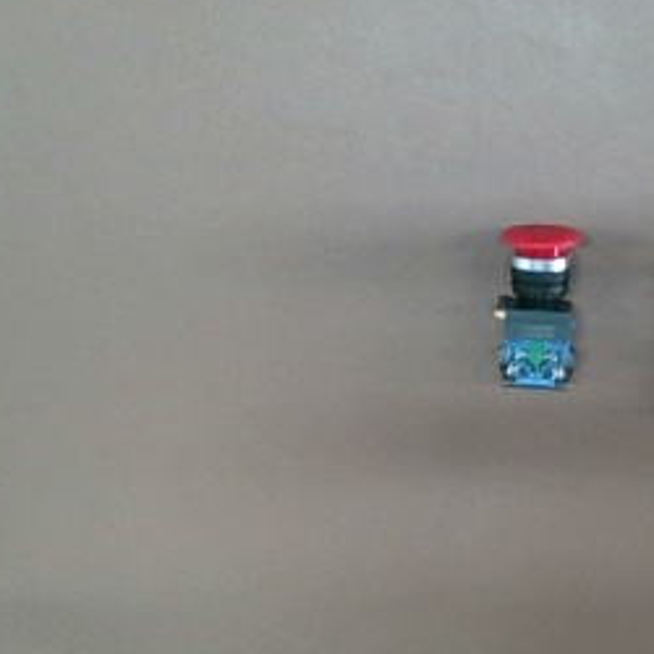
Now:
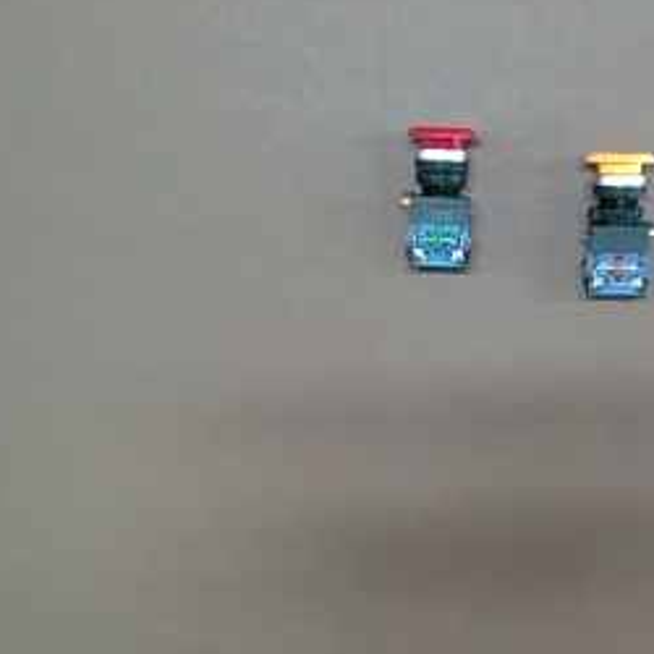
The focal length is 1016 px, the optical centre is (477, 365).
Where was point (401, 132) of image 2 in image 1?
[495, 230]
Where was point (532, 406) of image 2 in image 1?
[638, 526]
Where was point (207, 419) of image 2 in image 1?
[286, 530]
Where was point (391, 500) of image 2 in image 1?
[482, 619]
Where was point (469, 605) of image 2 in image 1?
out of view
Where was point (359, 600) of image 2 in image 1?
out of view
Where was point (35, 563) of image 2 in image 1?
out of view
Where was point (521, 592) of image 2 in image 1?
out of view
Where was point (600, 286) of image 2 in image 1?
out of view
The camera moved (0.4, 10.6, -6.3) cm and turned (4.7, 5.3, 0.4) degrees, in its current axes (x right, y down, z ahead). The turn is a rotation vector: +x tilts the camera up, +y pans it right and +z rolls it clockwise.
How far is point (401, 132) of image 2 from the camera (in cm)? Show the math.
Match in image 1: (495, 230)
Lens distortion: small
With the camera's turn undone = (495, 230) rotated by (-4.7, -5.3, -0.4) degrees = (400, 314)
Parallax in y = 314 - 132 = 182 px
Pixels from centre = 314 - 365 = -51 px
Depth = (focal length × move down - pixels from centre × move ahead) / parallax = (1016 × 10.6 - (-51) × (-6.3)) / 182 = (10769.6 - 321.3) / 182 = 10448.3 / 182 = 57.4 cm
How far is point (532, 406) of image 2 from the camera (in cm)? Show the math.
Match in image 1: (638, 526)
Lens distortion: small
With the camera's turn undone = (638, 526) rotated by (-4.7, -5.3, -0.4) degrees = (546, 610)
Parallax in y = 610 - 406 = 204 px
Pixels from centre = 610 - 365 = 245 px
Depth = (focal length × move down - pixels from centre × move ahead) / parallax = (1016 × 10.6 - 245 × (-6.3)) / 204 = (10769.6 - (-1543.5)) / 204 = 12313.1 / 204 = 60.4 cm
